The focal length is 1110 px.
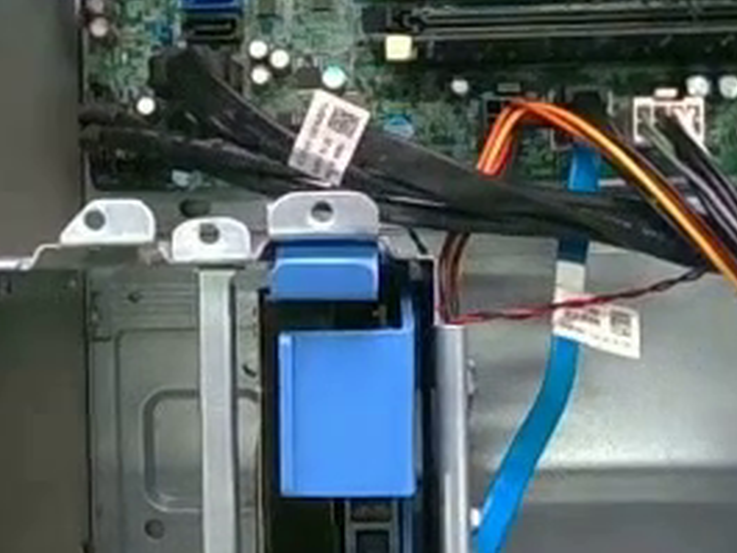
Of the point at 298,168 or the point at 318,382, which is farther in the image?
the point at 298,168

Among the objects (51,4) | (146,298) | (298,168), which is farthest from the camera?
(146,298)

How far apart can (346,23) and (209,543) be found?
0.585 ft

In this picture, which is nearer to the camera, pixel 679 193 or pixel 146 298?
pixel 679 193

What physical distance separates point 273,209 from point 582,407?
0.18 m

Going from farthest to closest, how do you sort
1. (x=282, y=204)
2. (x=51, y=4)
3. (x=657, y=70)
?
(x=657, y=70) → (x=51, y=4) → (x=282, y=204)

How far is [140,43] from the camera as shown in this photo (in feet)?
1.03

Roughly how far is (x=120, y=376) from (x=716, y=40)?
194 millimetres

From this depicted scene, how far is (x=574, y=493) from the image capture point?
13.12 inches

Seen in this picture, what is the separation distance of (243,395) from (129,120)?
0.397 ft

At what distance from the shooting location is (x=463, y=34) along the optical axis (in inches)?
11.62

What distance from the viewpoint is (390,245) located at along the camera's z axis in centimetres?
17.9

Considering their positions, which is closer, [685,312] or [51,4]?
[51,4]

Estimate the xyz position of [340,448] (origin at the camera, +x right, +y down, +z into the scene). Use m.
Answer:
(-0.004, 0.027, 0.174)

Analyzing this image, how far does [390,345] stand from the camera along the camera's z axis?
174mm

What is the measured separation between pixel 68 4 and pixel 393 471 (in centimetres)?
17.9

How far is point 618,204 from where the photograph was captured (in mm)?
268

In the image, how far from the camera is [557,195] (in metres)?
0.26

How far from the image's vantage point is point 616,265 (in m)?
0.33

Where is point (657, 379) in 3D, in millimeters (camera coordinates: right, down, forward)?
(86, 31, 332)

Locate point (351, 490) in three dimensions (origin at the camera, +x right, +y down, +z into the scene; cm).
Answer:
(-0.3, 3.3, 17.4)

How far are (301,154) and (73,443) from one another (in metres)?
0.12

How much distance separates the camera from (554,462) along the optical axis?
33.3 centimetres
